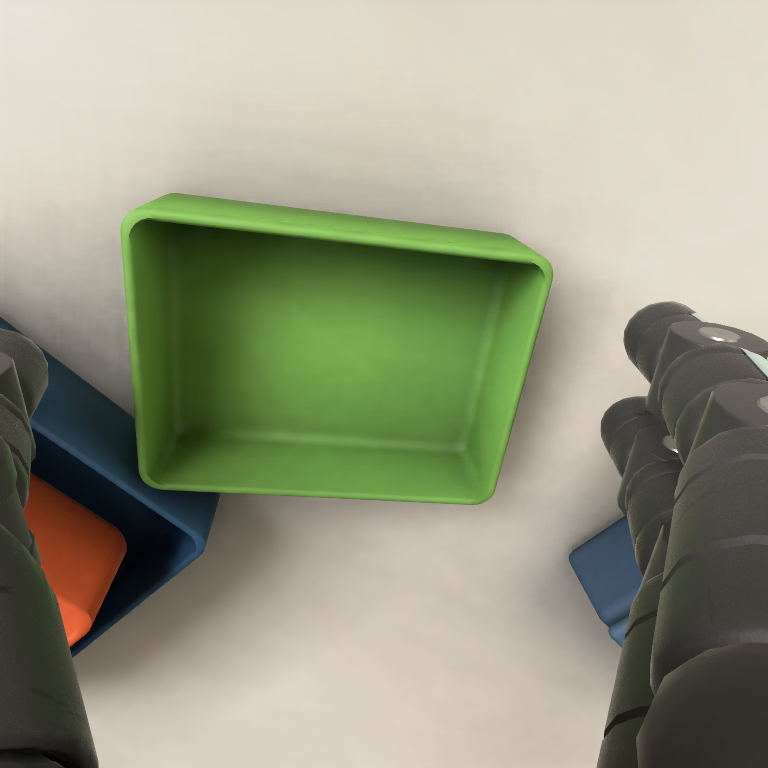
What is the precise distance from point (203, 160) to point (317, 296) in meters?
0.05

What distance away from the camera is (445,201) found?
0.582 feet

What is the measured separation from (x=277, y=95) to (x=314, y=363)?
0.09 meters

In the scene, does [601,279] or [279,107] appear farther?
[601,279]

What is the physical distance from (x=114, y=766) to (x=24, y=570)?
0.31 metres

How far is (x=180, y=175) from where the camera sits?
167mm

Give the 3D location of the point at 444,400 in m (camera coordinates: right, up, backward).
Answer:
(0.023, -0.006, -0.208)

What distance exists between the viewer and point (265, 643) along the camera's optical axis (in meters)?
0.26

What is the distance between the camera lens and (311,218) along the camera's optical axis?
157 millimetres

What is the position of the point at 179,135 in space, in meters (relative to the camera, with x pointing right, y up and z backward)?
(-0.062, 0.075, -0.162)

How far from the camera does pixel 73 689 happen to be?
0.204 feet

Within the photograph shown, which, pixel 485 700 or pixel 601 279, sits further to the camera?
pixel 485 700

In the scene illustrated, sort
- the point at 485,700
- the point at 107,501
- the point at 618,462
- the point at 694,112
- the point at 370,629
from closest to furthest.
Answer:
the point at 618,462 → the point at 694,112 → the point at 107,501 → the point at 370,629 → the point at 485,700

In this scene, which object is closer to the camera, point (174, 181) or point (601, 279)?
point (174, 181)

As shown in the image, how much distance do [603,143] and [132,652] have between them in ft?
0.96

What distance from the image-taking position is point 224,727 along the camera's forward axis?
0.946 feet

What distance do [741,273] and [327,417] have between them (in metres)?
0.16

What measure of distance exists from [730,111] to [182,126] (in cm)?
17.3

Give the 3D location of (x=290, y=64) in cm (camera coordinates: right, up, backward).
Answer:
(-2.7, 9.3, -15.6)

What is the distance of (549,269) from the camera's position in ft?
0.51

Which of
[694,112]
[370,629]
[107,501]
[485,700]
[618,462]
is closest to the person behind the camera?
[618,462]

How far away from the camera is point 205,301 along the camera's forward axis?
0.18 metres

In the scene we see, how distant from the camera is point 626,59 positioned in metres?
0.16
